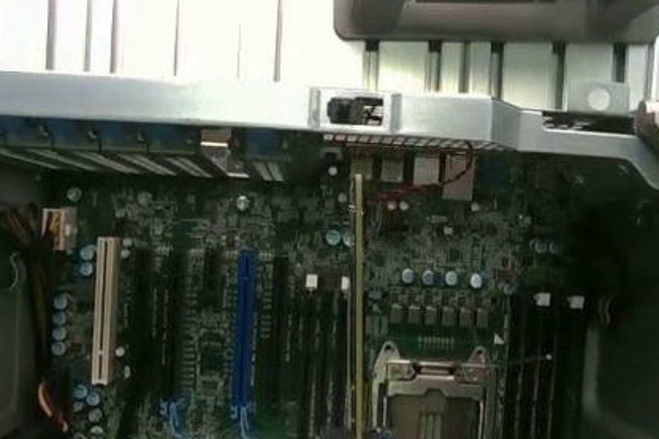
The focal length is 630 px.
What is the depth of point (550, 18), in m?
0.388
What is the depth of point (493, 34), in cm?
39.1
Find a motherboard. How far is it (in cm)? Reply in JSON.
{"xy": [211, 328], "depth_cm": 37.6}
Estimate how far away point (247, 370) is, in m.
0.373
